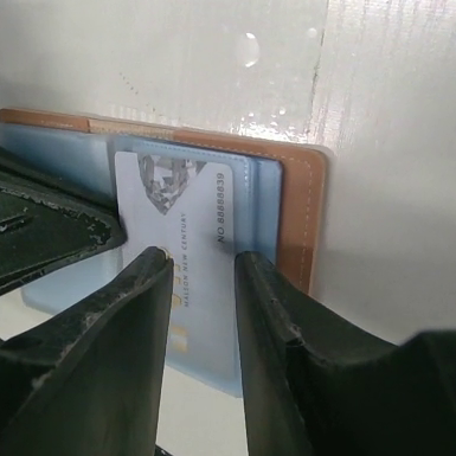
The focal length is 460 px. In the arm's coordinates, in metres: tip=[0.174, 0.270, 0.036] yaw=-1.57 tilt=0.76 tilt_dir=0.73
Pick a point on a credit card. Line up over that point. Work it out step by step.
Credit card: pixel (190, 216)
Going straight down, the gripper lands at: (233, 239)
Gap right in the image ≈ -0.019 m
Gap up in the image ≈ 0.005 m
Image right, in the arm's axes = (cos(yaw), sin(yaw)) = (cos(-1.57), sin(-1.57)) = (0.001, -1.000)
Image up, in the arm's axes = (-sin(yaw), cos(yaw)) = (1.000, 0.001)
Move = gap right * image right + gap up * image up = -0.019 * (0.001, -1.000) + 0.005 * (1.000, 0.001) = (0.005, 0.019) m
Target = tip + move = (0.174, 0.270) + (0.005, 0.019) = (0.179, 0.289) m
Length of the move = sqrt(0.005^2 + 0.019^2) = 0.01965 m
Lined up to begin with (within 0.02 m)? 0.01965 < 0.02, so yes
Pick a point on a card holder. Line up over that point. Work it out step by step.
Card holder: pixel (303, 205)
Going straight down, the gripper lands at: (233, 239)
Gap right in the image ≈ 0.023 m
Gap up in the image ≈ 0.015 m
Image right, in the arm's axes = (cos(yaw), sin(yaw)) = (cos(-1.57), sin(-1.57)) = (0.001, -1.000)
Image up, in the arm's axes = (-sin(yaw), cos(yaw)) = (1.000, 0.001)
Move = gap right * image right + gap up * image up = 0.023 * (0.001, -1.000) + 0.015 * (1.000, 0.001) = (0.015, -0.023) m
Target = tip + move = (0.174, 0.270) + (0.015, -0.023) = (0.189, 0.247) m
Length of the move = sqrt(0.015^2 + (-0.023)^2) = 0.027 m
Lined up to begin with (within 0.02 m)? 0.027 >= 0.02, so no
